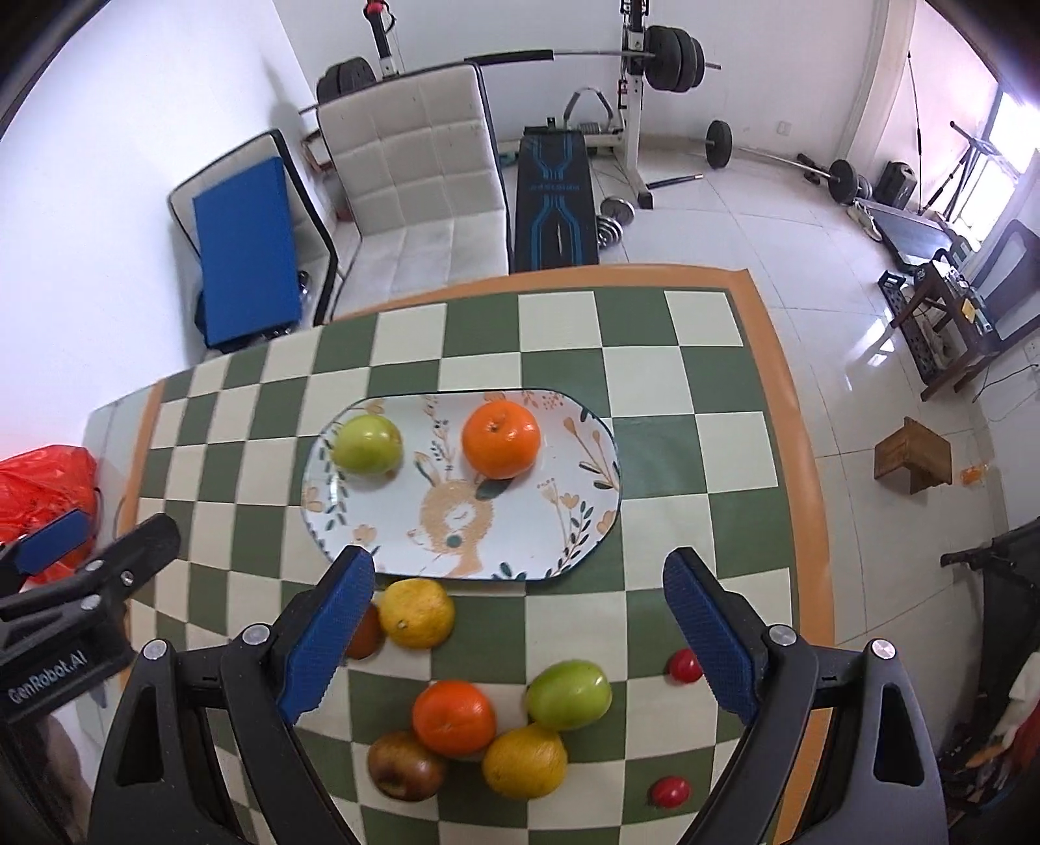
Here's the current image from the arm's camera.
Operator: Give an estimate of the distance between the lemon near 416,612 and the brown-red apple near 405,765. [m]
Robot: 0.127 meters
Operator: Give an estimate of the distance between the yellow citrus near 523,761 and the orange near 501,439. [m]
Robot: 0.240 meters
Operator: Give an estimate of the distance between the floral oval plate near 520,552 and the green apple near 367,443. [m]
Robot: 0.151 meters
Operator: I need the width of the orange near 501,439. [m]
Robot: 0.061 meters
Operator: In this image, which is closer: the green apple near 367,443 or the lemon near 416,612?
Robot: the lemon
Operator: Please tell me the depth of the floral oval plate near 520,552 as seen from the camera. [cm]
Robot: 30.6 centimeters
